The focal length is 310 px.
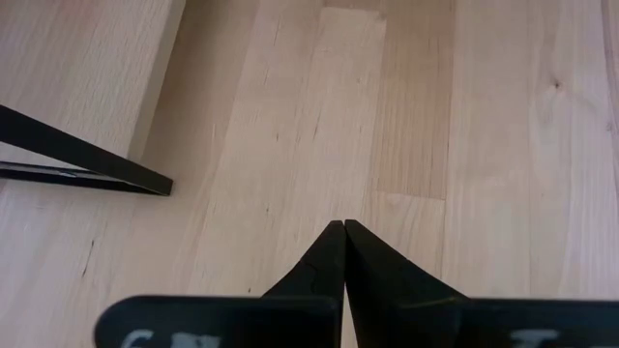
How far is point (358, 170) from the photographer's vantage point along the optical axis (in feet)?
0.640

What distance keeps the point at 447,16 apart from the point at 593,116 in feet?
0.369

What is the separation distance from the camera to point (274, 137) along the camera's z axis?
8.01 inches

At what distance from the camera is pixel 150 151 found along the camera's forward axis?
205 millimetres

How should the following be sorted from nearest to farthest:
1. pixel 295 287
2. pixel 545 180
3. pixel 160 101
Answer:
1. pixel 295 287
2. pixel 545 180
3. pixel 160 101

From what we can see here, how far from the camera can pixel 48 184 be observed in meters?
0.205

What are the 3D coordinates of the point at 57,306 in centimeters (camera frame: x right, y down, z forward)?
(-15.5, 7.9, 18.8)

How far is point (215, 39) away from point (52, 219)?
16.2 centimetres

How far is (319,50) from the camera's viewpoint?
217mm

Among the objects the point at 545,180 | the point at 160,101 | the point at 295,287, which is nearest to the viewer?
the point at 295,287

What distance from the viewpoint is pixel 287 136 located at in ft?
0.666

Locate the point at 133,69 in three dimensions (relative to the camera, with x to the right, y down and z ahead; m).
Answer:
(-0.097, -0.059, 0.170)

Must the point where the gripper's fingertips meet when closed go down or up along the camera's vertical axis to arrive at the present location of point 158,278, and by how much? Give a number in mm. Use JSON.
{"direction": "down", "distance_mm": 43}

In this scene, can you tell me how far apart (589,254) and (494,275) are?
0.183 feet

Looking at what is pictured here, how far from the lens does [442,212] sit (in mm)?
186

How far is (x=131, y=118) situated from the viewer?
0.162 meters

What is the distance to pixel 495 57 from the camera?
207 mm

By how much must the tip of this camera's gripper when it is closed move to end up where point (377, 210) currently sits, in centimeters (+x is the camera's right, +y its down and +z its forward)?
(2.9, 0.1, 8.0)

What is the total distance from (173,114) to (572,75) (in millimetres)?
264

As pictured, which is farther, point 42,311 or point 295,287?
point 42,311

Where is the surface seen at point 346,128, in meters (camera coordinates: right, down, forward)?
(0.022, -0.032, 0.202)

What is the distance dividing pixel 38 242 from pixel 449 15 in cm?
31.3

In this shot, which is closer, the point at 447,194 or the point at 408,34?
the point at 447,194

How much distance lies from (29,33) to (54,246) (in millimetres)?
130

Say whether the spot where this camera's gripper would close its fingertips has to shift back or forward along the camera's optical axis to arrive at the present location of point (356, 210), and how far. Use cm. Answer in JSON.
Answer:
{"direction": "forward", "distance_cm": 8.1}

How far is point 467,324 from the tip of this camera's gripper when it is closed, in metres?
0.074

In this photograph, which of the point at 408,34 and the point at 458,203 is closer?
the point at 458,203
